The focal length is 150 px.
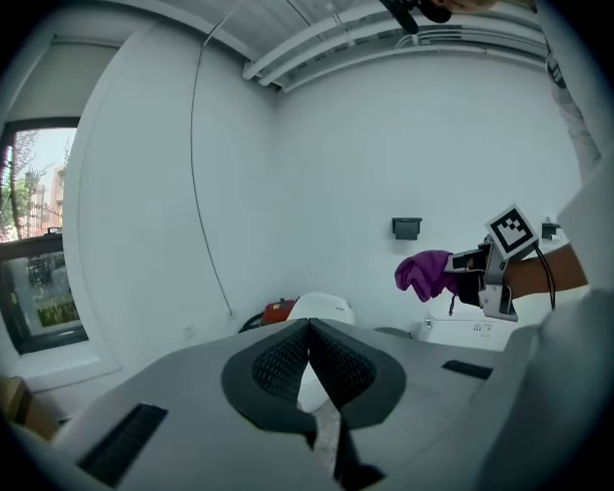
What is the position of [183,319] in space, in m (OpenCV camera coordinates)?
(-0.803, 0.483, 0.772)

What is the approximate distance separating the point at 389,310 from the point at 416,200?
31.77 inches

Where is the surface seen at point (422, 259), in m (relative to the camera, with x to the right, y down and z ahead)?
(0.209, 0.025, 0.236)

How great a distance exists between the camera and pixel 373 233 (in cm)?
104.1

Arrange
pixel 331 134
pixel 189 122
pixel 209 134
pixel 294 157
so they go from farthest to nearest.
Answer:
pixel 294 157
pixel 331 134
pixel 209 134
pixel 189 122

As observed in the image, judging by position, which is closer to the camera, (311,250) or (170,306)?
(170,306)

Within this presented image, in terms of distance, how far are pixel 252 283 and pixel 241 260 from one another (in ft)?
0.780

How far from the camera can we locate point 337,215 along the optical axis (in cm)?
117.4

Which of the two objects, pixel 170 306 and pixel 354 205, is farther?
pixel 354 205

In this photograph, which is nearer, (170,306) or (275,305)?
(170,306)

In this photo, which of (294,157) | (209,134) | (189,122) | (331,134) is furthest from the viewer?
(294,157)

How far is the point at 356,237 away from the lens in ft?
3.641

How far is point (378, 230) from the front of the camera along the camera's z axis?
102.1cm

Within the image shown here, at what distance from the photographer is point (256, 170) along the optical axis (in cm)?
124.1

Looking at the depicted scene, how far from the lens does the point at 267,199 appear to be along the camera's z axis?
137.2 cm

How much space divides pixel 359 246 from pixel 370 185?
45.2 centimetres

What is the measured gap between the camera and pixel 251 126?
1.142 meters

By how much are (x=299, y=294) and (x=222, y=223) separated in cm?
93.2

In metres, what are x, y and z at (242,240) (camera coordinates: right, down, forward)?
(-0.516, -0.036, 1.167)

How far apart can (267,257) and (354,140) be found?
1250 mm

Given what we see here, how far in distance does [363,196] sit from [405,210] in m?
0.314

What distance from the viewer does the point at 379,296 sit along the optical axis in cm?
105.0

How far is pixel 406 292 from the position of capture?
94.3 cm
